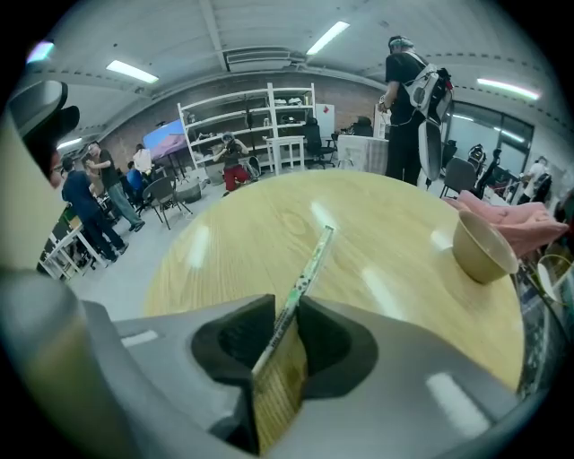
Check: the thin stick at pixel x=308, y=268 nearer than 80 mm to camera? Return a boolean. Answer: False
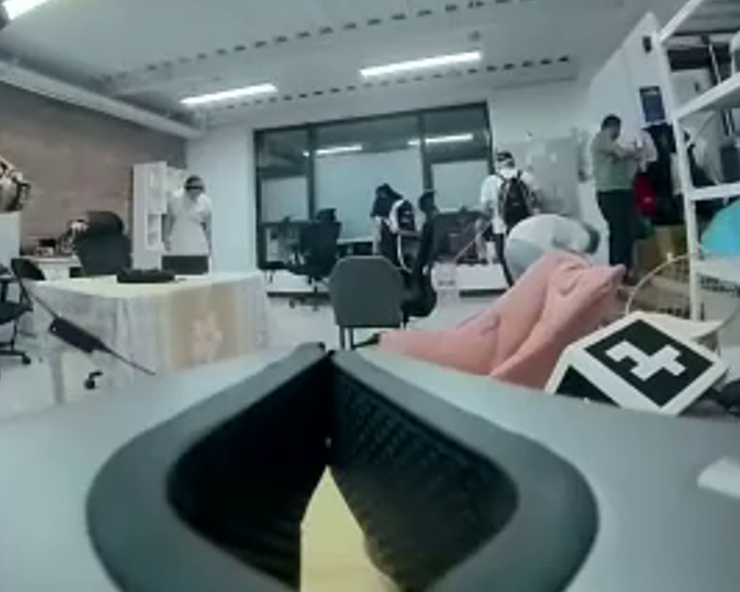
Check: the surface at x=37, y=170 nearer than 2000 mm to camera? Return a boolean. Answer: False
